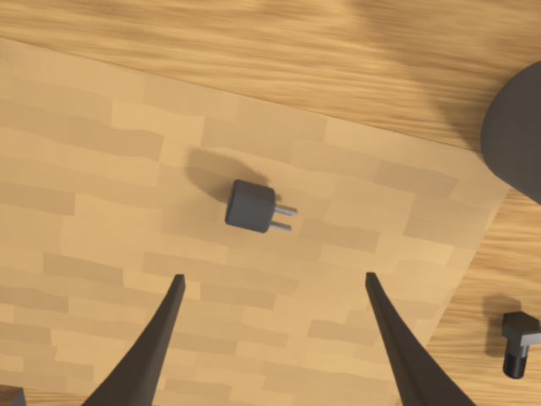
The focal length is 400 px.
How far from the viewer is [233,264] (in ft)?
0.96

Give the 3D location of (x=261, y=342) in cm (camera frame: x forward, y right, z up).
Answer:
(32.6, -0.7, -11.4)

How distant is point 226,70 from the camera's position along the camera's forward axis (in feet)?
0.78

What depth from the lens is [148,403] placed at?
0.12m

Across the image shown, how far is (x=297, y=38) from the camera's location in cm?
23.0

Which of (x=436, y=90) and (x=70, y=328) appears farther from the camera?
(x=70, y=328)

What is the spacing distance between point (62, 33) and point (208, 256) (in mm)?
167

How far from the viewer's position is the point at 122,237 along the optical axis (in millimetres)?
281

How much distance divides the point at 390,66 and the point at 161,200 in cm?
17.0

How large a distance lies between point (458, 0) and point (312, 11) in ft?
0.27

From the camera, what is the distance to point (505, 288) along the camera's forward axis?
31.3 cm

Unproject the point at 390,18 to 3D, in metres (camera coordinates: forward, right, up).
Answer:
(0.227, 0.069, 0.106)

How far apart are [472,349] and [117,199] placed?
1.027 feet

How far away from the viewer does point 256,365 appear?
0.34 m

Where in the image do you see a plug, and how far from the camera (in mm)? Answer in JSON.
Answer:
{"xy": [254, 207], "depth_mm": 241}

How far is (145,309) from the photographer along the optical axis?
308mm

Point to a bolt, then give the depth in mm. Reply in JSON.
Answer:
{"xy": [518, 341], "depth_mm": 305}

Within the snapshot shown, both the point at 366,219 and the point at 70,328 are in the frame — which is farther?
the point at 70,328
